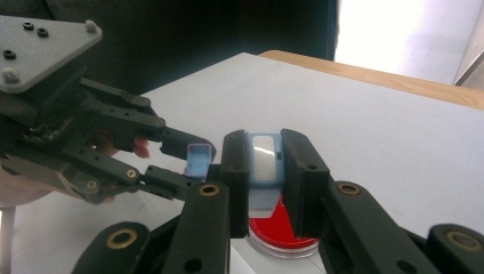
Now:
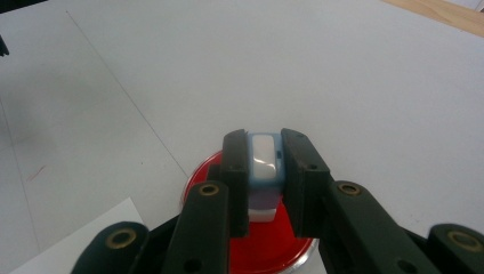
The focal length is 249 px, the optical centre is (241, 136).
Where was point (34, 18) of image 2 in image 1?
hidden
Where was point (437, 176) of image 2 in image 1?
[412, 187]
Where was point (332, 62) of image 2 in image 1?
[330, 123]
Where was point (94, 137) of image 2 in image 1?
hidden
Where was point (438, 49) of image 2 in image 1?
[403, 108]
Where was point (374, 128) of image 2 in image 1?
[365, 162]
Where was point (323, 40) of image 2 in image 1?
[322, 110]
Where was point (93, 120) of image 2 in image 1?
hidden
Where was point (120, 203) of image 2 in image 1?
hidden
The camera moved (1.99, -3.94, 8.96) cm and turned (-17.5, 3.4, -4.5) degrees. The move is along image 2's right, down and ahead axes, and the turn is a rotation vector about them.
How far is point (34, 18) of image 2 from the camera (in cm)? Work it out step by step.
In image 1: hidden, so can't triangulate
Depth by eye ≈ 30.3 cm
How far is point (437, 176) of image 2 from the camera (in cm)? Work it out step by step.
In image 1: (412, 187)
Lens distortion: small
Corrected for the turn = (412, 187) rotated by (17.5, -3.4, 4.5) degrees = (386, 122)
Shift in y = 122 − 176 = -54 px
Pixels from centre = 122 − 136 = -14 px
Depth = (focal length × move down − pixels from centre × move ahead) ÷ shift = (249 × (-3.94) − (-14) × 8.96) ÷ (-54) = (-981.06 − (-125.44)) ÷ (-54) = -855.62 ÷ (-54) = 15.8 cm
